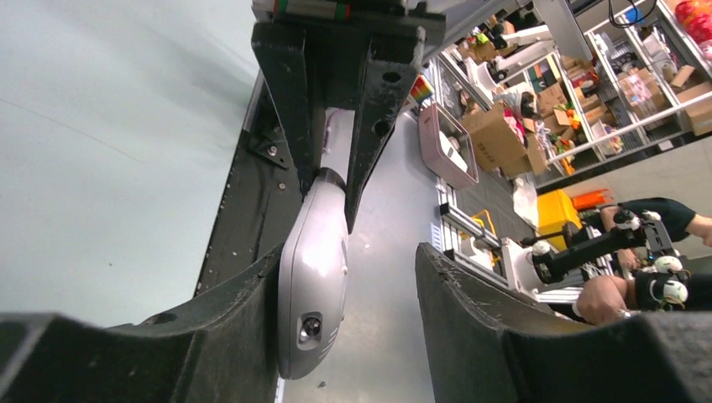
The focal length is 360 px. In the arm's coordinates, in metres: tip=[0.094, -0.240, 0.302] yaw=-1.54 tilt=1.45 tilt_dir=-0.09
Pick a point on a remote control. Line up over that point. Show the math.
Remote control: pixel (312, 273)
Going straight down, the gripper lands at: (135, 339)
Error right in the picture ≈ -0.034 m, ignoring height (the point only appears right of the landing spot because of the viewpoint)
Error up in the picture ≈ -0.024 m, ignoring height (the point only appears above the landing spot because of the viewpoint)
Picture right, in the arm's axes = (cos(yaw), sin(yaw)) = (cos(-1.54), sin(-1.54)) = (0.031, -1.000)
Picture up, in the arm's axes = (-sin(yaw), cos(yaw)) = (1.000, 0.031)
Move = error right × picture right + error up × picture up = -0.034 × (0.031, -1.000) + (-0.024) × (1.000, 0.031) = (-0.025, 0.033) m
Goal = tip + move = (0.094, -0.240) + (-0.025, 0.033) = (0.069, -0.207) m
Distance to move = √((-0.025)² + 0.033²) = 0.041 m
Lined up before moving (within 0.02 m)? 0.041 ≥ 0.02, so no
